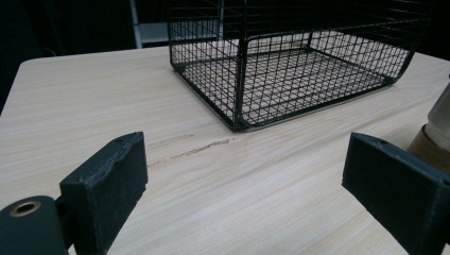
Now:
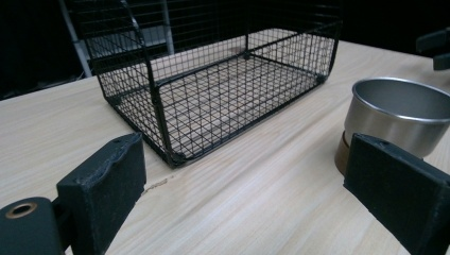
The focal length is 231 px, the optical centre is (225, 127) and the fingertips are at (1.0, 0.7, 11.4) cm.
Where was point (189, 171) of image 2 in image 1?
[250, 137]
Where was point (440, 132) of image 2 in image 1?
out of view
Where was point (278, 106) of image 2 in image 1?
[343, 97]
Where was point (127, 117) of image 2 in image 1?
[192, 82]
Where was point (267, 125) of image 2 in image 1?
[330, 113]
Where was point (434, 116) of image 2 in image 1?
out of view
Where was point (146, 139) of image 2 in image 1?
[211, 103]
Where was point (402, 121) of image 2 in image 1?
out of view
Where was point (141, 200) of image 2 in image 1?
[203, 153]
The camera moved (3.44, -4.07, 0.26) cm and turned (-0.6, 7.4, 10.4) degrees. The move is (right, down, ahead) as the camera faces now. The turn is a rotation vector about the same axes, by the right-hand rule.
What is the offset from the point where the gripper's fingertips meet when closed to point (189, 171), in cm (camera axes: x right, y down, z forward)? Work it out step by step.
Same point in image 1: (250, 137)
Lens distortion: small
With the camera's turn undone = (250, 137) rotated by (0.6, -7.4, -10.4) degrees = (221, 133)
Parallax in y = 133 - 171 = -38 px
Pixels from centre = 133 - 127 = 6 px
Depth = (focal length * move down - pixels from centre * move ahead) / parallax = (231 * (-4.07) - 6 * 0.26) / (-38) = (-940.17 - 1.56) / (-38) = -941.73 / (-38) = 24.8 cm
Right of the camera = (x - centre x) * depth / focal length = (189 - 225) * 24.8 / 231 = -3.9 cm
Down from the camera = (y - centre y) * depth / focal length = (171 - 127) * 24.8 / 231 = 4.7 cm
From the fingertips = (right, down, depth) - fingertips = (-3.9, 4.7, 24.8) - (1.0, 0.7, 11.4) = (-4.9, 4.0, 13.4) cm
Between the fingers? no
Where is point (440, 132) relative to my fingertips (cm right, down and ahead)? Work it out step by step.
Same point in image 1: out of view, so can't triangulate
Depth by eye ≈ 16.8 cm
Right of the camera ≈ 15.9 cm
Down from the camera ≈ 0.3 cm
From the fingertips = (right, down, depth) - fingertips = (15.9, 0.3, 16.8) - (1.0, 0.7, 11.4) = (14.9, -0.4, 5.4) cm
Between the fingers? no
